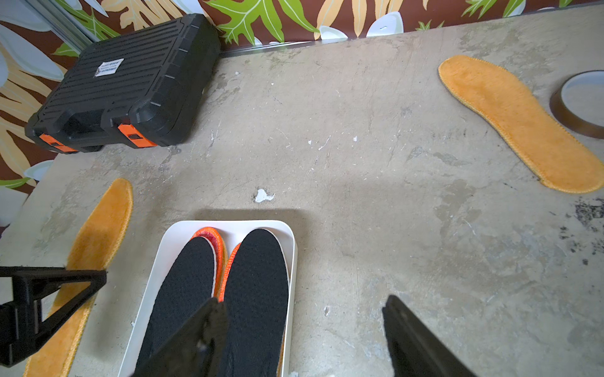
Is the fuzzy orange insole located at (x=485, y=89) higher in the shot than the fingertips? yes
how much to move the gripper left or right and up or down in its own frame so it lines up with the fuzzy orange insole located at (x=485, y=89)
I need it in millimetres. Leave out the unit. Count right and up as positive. [257, 71]
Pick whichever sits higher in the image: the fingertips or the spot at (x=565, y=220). the spot at (x=565, y=220)
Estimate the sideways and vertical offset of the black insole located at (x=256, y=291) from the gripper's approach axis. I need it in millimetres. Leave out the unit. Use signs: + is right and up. [-50, -113]
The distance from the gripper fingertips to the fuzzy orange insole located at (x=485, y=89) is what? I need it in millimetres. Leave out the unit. 374
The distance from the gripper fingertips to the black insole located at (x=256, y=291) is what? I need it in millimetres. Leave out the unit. 159
